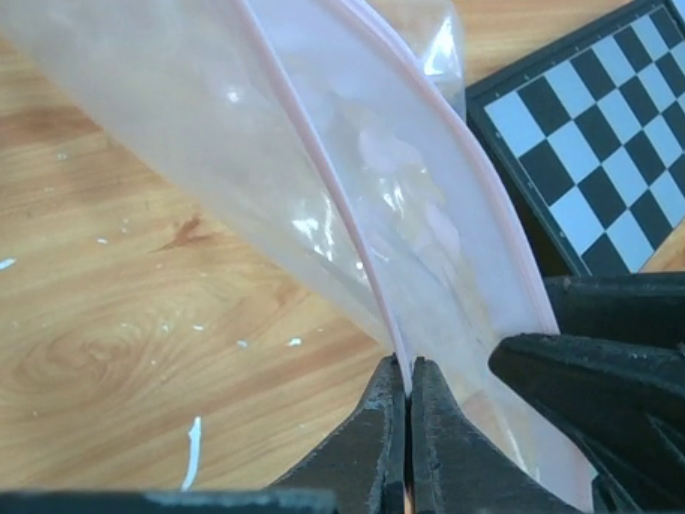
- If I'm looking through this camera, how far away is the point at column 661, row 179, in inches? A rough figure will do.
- Approx. 18 in.
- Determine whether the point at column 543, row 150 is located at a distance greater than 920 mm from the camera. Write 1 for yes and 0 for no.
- 0
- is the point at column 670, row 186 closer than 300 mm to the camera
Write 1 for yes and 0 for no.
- 0
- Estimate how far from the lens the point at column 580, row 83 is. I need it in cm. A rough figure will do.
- Approx. 44 cm.
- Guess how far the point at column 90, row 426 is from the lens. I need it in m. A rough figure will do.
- Approx. 0.26 m.
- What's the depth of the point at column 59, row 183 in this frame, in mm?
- Approx. 290 mm.
